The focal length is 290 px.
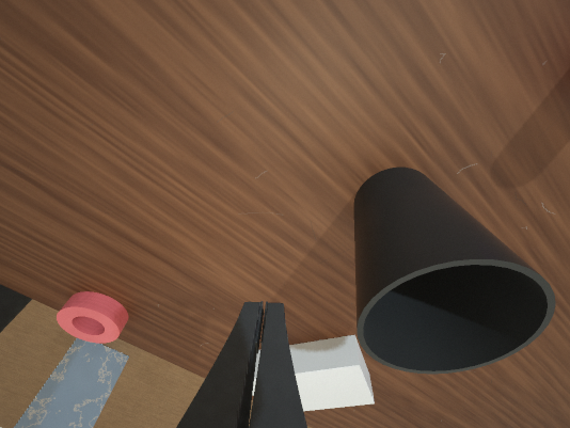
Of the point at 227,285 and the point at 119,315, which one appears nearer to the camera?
the point at 227,285

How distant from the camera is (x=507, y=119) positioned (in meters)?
0.18

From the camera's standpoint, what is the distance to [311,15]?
159 millimetres

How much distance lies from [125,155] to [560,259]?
363 millimetres

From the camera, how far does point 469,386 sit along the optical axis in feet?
1.22

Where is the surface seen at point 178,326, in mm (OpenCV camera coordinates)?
(-119, 125, 330)

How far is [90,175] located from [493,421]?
1.969ft

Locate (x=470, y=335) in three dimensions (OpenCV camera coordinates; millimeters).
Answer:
(103, 68, 161)

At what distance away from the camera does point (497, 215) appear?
0.22m

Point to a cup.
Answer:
(440, 301)

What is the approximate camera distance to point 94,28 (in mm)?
170

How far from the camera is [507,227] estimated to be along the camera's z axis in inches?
9.06

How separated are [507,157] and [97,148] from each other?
11.31 inches

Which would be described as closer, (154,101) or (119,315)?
(154,101)

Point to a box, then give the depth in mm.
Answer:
(330,374), 305 mm

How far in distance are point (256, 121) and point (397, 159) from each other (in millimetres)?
101

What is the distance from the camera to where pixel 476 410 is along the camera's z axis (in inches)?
16.08

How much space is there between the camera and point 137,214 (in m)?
0.24
